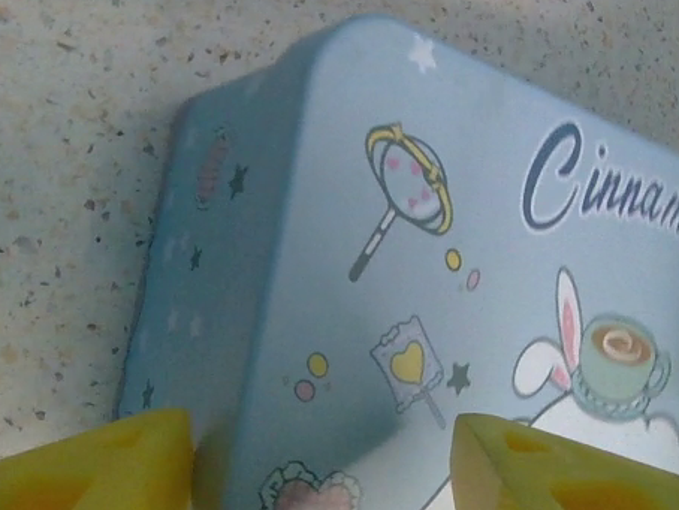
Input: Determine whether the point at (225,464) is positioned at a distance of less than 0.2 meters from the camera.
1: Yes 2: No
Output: 1
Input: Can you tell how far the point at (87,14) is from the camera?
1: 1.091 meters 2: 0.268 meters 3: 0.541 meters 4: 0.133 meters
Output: 4
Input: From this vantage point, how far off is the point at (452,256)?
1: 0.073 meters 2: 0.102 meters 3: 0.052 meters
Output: 2
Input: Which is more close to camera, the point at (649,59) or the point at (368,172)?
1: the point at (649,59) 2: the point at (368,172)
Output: 2
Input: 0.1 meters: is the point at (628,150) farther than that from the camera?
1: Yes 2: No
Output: 1
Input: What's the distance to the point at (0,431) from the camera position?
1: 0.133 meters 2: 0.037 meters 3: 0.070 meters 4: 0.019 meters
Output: 1
